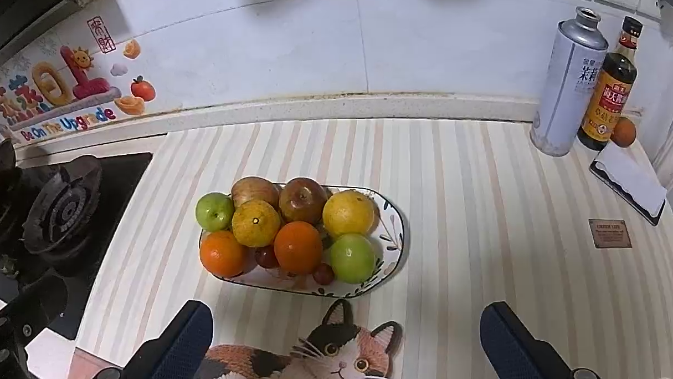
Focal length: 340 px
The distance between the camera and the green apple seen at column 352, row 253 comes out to 0.372 m.
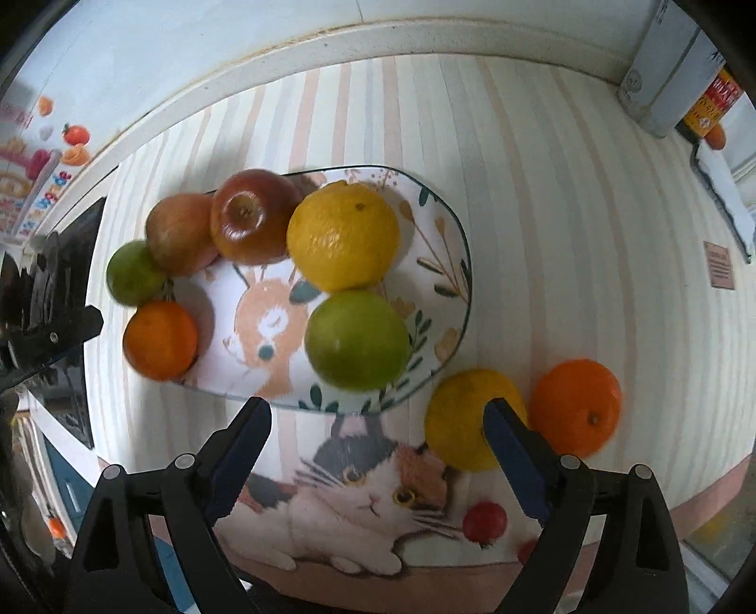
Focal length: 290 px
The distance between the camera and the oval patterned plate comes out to 0.202 m.
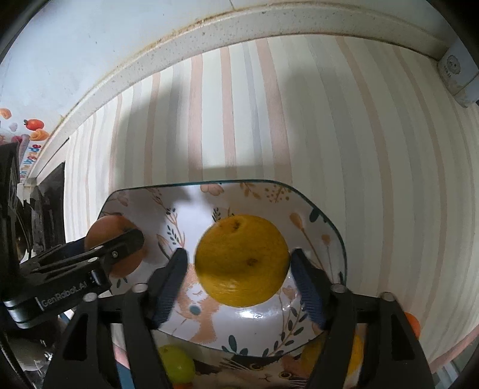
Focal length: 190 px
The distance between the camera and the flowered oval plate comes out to 0.169 m.
